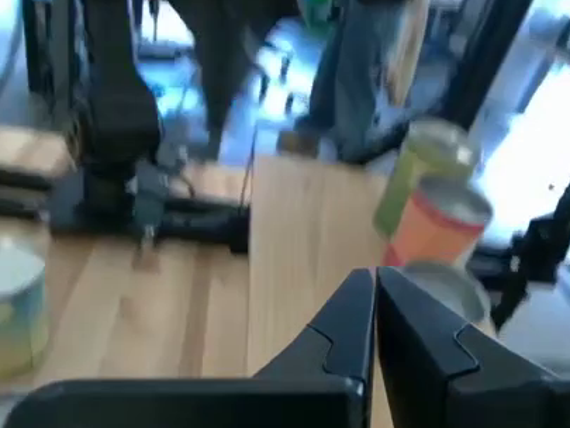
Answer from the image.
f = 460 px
The point at column 407, row 306 further away than the point at column 344, row 249?
Answer:
No.
How far does the camera sit from the point at column 465, row 330 in cm? A rough figure will do.
Answer:
7 cm.
What is the direct line distance between the point at column 344, row 249 and the point at column 524, row 296 in cm? A rough figure will do.
Answer:
42 cm.
distance from the point at column 301, row 76 to the point at column 465, row 330 in cm? A rough figure will do.
Answer:
334 cm.
